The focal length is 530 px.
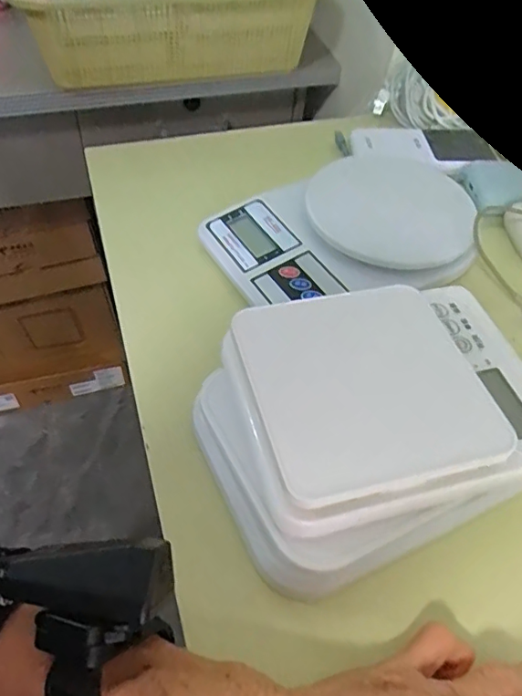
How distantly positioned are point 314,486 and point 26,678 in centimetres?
17.1

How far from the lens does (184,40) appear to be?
0.622m

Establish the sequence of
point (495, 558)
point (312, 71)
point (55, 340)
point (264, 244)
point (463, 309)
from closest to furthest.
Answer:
1. point (495, 558)
2. point (463, 309)
3. point (264, 244)
4. point (312, 71)
5. point (55, 340)

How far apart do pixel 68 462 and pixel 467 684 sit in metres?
1.073

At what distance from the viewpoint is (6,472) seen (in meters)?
1.159

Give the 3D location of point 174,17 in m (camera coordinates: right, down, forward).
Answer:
(-0.098, -0.375, 0.601)

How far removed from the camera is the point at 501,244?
48.0cm

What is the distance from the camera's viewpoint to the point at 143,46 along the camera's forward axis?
0.604 meters

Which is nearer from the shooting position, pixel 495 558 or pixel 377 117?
pixel 495 558

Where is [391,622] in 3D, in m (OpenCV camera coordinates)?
(0.068, 0.144, 0.277)

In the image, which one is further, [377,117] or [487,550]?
[377,117]

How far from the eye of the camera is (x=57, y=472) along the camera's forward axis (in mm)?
1156

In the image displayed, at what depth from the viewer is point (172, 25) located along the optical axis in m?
0.603

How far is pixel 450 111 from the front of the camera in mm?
576

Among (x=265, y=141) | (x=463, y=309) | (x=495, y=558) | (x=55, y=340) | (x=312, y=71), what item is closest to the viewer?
(x=495, y=558)

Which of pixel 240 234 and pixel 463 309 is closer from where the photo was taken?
pixel 463 309

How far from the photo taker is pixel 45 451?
117.1 centimetres

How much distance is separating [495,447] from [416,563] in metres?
0.079

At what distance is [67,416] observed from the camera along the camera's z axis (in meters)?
1.218

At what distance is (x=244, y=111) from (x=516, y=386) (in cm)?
59.8

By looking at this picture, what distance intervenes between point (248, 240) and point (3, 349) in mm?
877

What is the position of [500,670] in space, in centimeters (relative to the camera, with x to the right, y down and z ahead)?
(10.7, 14.4, 23.7)

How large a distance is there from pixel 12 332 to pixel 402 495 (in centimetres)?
102.1
